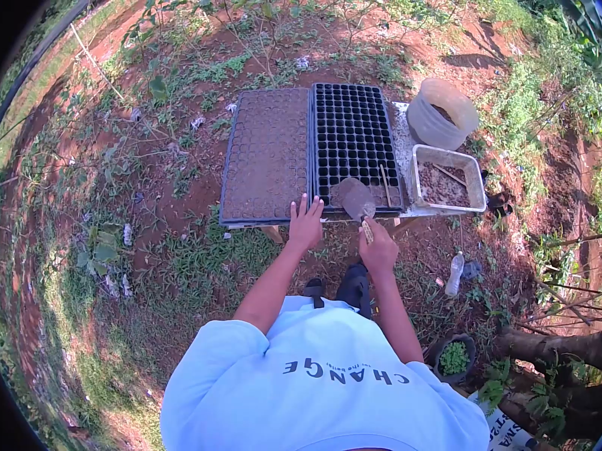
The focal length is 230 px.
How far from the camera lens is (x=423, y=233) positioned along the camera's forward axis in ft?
4.53

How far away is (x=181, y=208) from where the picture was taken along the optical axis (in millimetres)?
1426

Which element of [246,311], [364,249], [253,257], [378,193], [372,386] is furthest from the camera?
[253,257]

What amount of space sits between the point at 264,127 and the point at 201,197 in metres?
0.90

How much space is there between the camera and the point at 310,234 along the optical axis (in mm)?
569

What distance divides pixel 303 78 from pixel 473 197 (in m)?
1.65

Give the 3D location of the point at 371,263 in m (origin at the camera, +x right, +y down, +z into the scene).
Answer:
(0.153, 0.082, 0.483)

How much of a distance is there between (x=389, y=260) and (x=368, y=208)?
0.608 ft

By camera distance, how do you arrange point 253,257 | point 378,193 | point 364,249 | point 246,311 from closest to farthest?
point 246,311
point 364,249
point 378,193
point 253,257

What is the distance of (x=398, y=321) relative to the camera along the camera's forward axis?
0.40 metres

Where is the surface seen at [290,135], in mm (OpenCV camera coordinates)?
(-37, -292, 716)

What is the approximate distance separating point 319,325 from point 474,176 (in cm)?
77.0

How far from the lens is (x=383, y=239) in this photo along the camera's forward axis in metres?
0.47

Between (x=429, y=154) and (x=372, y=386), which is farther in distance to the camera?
(x=429, y=154)

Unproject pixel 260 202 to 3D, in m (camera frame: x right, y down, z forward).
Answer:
(-0.117, -0.068, 0.666)

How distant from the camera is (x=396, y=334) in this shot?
389 millimetres

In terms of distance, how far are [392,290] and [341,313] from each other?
120 mm

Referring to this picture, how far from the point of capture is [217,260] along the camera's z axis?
141.4cm

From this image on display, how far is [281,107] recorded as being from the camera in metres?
0.74

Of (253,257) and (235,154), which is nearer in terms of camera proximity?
(235,154)

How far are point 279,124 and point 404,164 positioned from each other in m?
0.46

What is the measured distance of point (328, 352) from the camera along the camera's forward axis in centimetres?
27.8

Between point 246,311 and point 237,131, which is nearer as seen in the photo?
point 246,311
